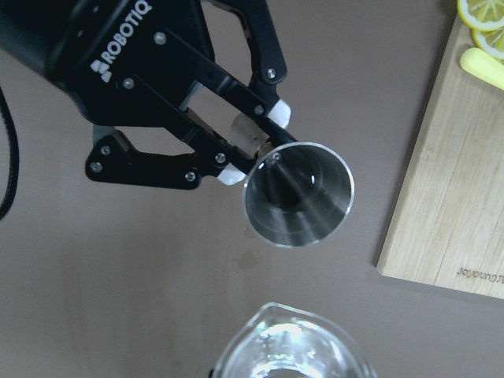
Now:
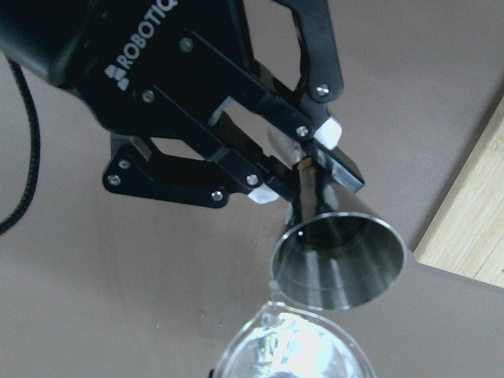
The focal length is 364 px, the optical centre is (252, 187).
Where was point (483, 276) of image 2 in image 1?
[441, 281]
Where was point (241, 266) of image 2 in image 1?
[214, 304]
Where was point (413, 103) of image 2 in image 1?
[352, 128]
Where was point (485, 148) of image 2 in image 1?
[418, 160]
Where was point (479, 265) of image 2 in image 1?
[436, 271]
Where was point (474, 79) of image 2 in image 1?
[398, 104]
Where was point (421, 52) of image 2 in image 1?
[352, 84]
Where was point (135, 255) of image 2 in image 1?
[102, 306]
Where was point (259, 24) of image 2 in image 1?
hidden
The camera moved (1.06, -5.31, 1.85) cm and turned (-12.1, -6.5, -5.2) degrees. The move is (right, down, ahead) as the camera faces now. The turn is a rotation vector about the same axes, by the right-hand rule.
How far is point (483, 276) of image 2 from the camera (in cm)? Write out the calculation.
In image 1: (441, 281)
Lens distortion: small
Without the rotation = (441, 281) rotated by (12.1, 6.5, 5.2) degrees = (482, 225)
Disparity in y = 225 − 276 = -51 px
Pixels from centre = 225 − 187 = 38 px
Depth = (focal length × move down − pixels from centre × move ahead) / disparity = (364 × (-5.31) − 38 × 1.85) / (-51) = (-1932.84 − 70.3) / (-51) = -2003.14 / (-51) = 39.3 cm
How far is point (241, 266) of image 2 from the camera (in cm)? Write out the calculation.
In image 1: (214, 304)
Lens distortion: small
Without the rotation = (214, 304) rotated by (12.1, 6.5, 5.2) degrees = (250, 221)
Disparity in y = 221 − 266 = -45 px
Pixels from centre = 221 − 187 = 34 px
Depth = (focal length × move down − pixels from centre × move ahead) / disparity = (364 × (-5.31) − 34 × 1.85) / (-45) = (-1932.84 − 62.9) / (-45) = -1995.74 / (-45) = 44.3 cm
